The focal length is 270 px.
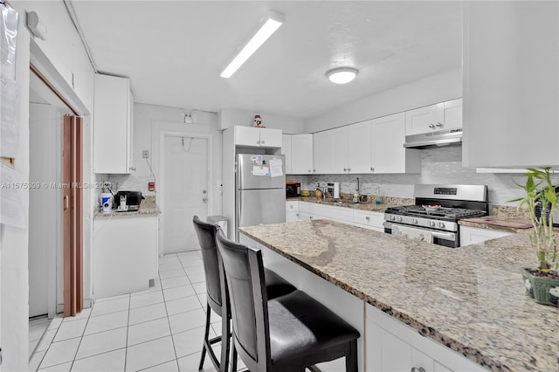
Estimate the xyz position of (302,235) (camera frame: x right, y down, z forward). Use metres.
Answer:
(0.14, 0.30, 1.68)

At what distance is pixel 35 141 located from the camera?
1.89 metres

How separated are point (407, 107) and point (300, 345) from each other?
129 inches

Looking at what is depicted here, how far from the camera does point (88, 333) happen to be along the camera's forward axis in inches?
89.6

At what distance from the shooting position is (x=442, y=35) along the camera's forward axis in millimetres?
2285

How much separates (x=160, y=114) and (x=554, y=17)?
4708mm

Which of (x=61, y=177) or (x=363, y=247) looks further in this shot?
(x=61, y=177)

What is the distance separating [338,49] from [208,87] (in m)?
1.82

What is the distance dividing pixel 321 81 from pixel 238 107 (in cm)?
170

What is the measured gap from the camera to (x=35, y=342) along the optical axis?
6.61 ft

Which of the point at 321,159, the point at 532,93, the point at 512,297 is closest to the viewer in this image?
the point at 532,93

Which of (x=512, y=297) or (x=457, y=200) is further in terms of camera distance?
(x=457, y=200)

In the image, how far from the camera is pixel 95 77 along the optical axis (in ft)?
9.75

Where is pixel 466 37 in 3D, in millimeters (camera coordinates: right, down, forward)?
(487, -387, 711)

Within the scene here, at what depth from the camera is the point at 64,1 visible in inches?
73.2

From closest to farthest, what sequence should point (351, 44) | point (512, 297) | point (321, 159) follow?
point (512, 297)
point (351, 44)
point (321, 159)

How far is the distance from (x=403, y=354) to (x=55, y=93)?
259 centimetres

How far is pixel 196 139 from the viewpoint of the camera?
4.79 meters

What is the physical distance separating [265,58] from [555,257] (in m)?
2.60

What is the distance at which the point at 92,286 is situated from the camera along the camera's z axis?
9.21 ft

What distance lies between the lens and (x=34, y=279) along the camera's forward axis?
6.81 feet

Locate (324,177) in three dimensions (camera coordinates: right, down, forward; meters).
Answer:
(0.87, -0.16, 5.33)

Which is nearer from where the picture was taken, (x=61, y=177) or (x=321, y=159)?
(x=61, y=177)
